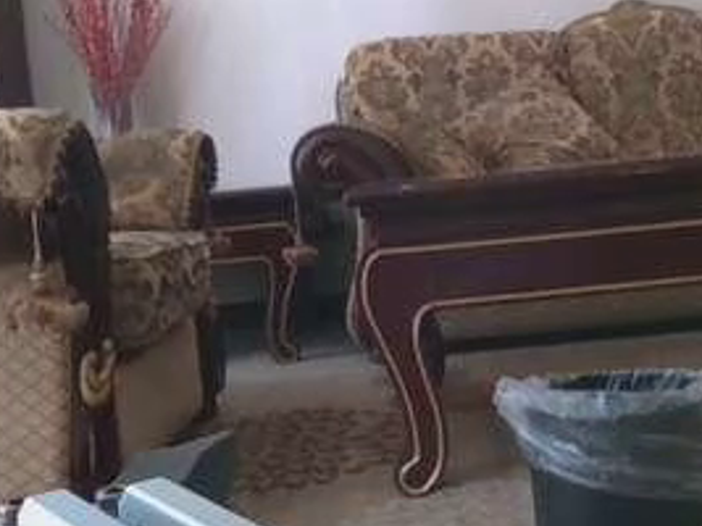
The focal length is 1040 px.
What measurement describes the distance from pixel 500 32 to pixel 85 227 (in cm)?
224.7

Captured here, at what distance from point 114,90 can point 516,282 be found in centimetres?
230.5

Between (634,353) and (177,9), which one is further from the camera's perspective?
(177,9)

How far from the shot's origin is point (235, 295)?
345.0 cm

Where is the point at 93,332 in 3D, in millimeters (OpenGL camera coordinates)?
(-380, -102, -1584)

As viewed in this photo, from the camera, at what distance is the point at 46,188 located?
4.515 ft

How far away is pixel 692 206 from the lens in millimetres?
1643

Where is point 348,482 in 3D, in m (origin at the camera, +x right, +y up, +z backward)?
(-0.001, -0.380, -1.826)

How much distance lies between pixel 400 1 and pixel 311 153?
45.31 inches

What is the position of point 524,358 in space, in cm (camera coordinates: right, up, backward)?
(45.8, -25.0, -270.8)

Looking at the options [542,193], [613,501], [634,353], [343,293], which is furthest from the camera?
[343,293]

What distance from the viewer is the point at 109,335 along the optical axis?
5.368 feet

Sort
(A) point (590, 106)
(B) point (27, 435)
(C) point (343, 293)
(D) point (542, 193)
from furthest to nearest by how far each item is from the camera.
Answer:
(A) point (590, 106)
(C) point (343, 293)
(D) point (542, 193)
(B) point (27, 435)

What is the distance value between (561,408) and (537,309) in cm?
160.9

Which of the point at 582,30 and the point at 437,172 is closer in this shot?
the point at 437,172

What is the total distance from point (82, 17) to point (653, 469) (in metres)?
2.928

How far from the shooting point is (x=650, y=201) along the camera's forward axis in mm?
1645

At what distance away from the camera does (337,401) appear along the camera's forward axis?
245.4cm

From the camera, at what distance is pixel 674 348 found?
2665 mm

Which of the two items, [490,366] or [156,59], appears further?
[156,59]

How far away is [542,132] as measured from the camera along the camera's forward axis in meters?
3.151

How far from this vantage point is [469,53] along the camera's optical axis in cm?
340.5

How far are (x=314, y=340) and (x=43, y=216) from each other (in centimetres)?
188.3
